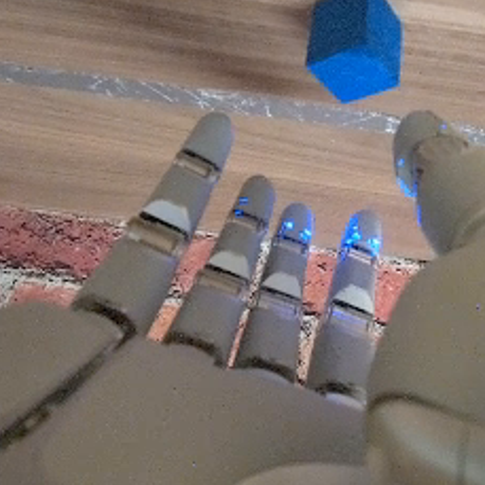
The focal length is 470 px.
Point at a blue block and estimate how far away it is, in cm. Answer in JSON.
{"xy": [356, 37], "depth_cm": 15.9}
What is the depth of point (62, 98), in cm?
26.4
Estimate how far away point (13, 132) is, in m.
0.312
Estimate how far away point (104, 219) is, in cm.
49.2
